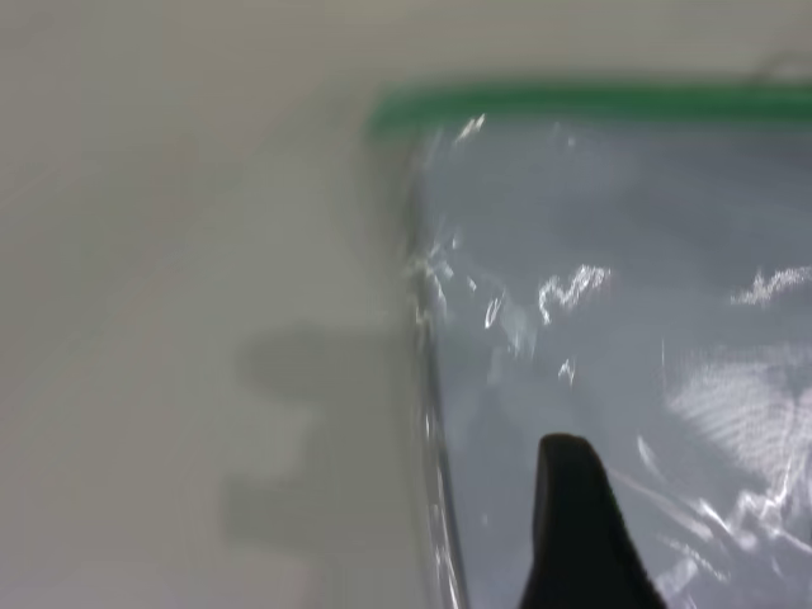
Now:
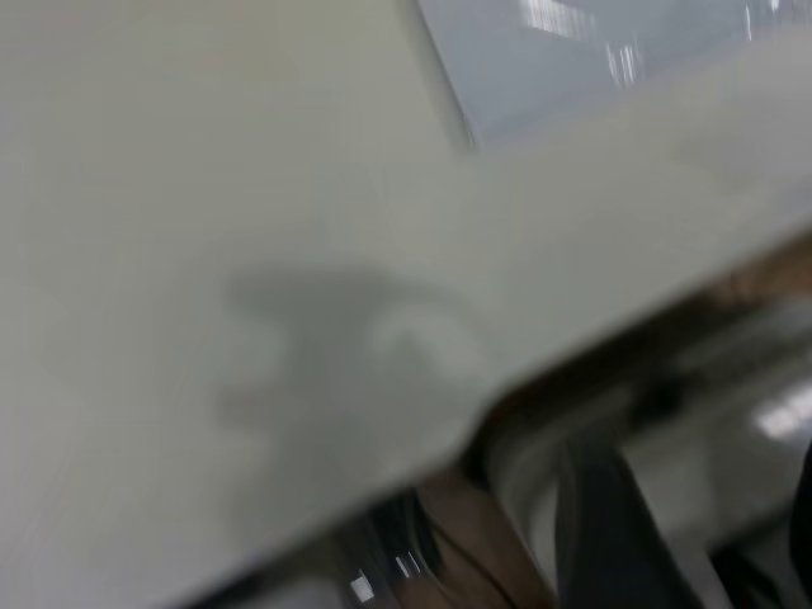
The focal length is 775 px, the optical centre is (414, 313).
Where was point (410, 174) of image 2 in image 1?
out of view
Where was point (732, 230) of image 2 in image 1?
out of view
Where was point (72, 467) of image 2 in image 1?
out of view
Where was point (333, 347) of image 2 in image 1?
out of view
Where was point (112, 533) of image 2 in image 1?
out of view
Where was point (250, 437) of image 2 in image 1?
out of view
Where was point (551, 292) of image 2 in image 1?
out of view
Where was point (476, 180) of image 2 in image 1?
out of view
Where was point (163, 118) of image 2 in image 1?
out of view
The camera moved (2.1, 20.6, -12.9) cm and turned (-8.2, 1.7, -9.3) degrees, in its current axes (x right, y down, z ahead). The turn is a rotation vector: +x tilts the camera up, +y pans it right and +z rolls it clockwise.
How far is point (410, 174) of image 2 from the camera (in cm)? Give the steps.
In image 1: out of view, so can't triangulate
Depth ≈ 50.4 cm
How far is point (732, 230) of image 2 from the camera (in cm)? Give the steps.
In image 1: out of view, so can't triangulate
Depth ≈ 52.6 cm
